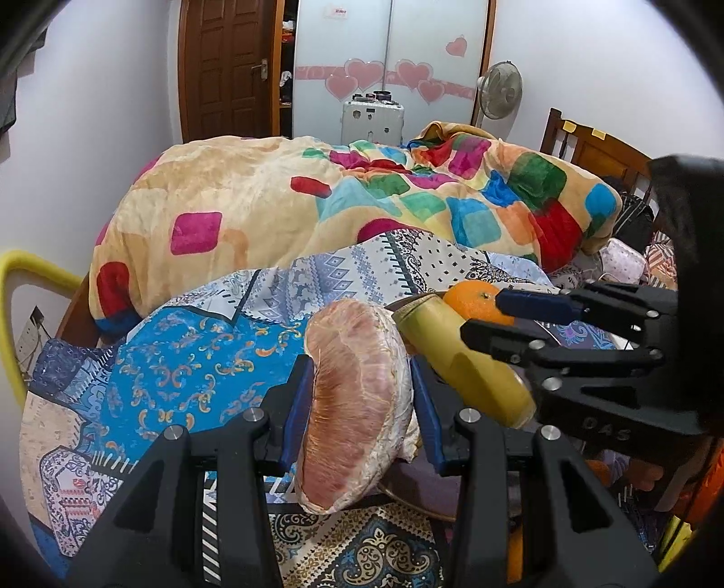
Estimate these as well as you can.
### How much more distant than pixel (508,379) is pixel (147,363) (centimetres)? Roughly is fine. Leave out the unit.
4

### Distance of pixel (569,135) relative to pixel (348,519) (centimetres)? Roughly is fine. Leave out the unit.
176

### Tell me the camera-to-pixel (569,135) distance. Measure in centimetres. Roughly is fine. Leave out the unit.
103

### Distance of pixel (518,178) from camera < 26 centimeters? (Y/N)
N

